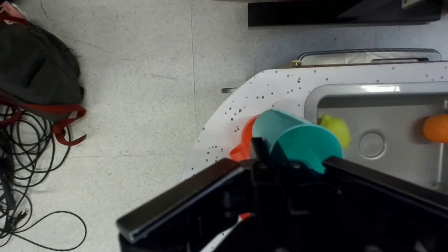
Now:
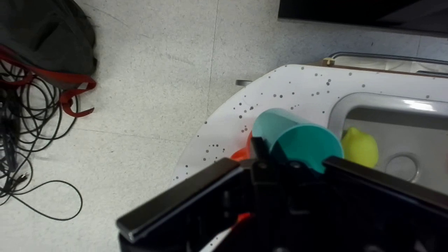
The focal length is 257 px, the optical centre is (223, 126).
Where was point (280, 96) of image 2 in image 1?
[262, 97]
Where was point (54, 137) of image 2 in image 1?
[50, 169]
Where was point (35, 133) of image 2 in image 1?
[30, 168]
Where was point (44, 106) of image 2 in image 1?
[36, 140]
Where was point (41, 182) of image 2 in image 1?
[42, 216]
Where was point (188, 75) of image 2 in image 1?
[173, 90]
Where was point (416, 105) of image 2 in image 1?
[372, 89]
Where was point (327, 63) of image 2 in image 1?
[296, 65]
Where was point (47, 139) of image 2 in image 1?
[42, 172]
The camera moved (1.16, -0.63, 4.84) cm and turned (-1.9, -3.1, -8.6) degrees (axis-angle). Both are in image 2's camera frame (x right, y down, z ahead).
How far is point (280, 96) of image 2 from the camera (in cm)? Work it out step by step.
Match in image 1: (262, 97)
Lens distortion: small
Without the rotation = (262, 97) rotated by (1.9, 3.1, 8.6) degrees = (281, 95)
Disparity in x = 281 - 280 = 1 px, too small to triangulate
Depth by eye ~ 25.8 cm
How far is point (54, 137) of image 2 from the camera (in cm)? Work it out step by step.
Match in image 1: (50, 169)
Lens distortion: small
Without the rotation = (50, 169) rotated by (1.9, 3.1, 8.6) degrees = (66, 135)
Disparity in x = 66 - 54 = 12 px
Pixels from centre = 66 - 223 = -157 px
Depth = (focal length * move right - pixels from centre * move ahead) / disparity = (257 * 1.16 - (-157) * 4.84) / 12 = (298.12 - (-759.88)) / 12 = 1058 / 12 = 88.2 cm
